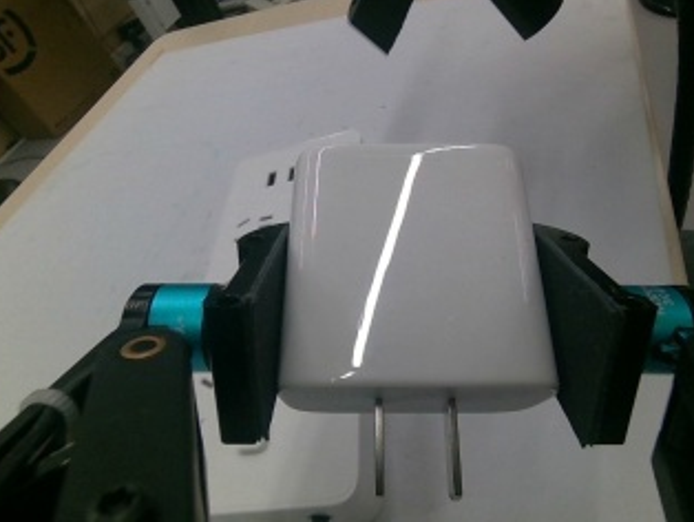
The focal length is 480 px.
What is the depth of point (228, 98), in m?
0.450
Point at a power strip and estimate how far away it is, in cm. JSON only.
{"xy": [290, 478], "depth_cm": 17.2}
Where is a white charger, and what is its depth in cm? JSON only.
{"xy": [418, 330], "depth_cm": 8.9}
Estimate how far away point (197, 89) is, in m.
0.483
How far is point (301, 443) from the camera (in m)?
0.180
